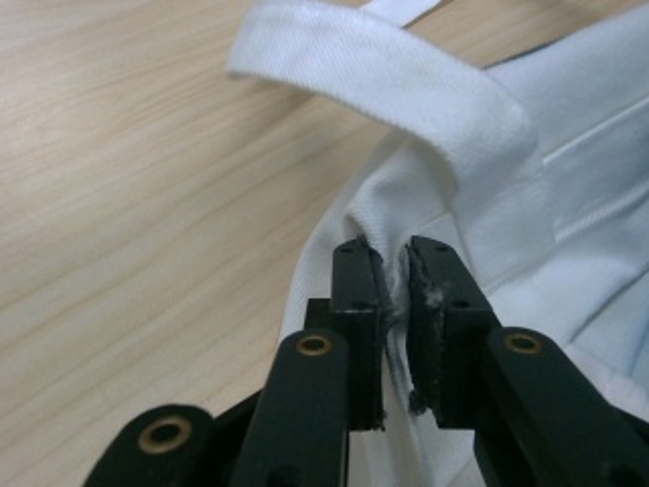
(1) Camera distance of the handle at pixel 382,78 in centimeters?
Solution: 9.7
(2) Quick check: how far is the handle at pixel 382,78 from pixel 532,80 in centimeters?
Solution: 6.8
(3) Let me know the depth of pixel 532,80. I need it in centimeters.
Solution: 13.6
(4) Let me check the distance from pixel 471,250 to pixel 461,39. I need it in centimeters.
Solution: 14.8
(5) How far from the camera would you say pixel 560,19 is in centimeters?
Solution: 24.9
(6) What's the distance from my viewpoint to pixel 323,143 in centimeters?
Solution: 19.0
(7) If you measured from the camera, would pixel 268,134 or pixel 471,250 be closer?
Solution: pixel 471,250
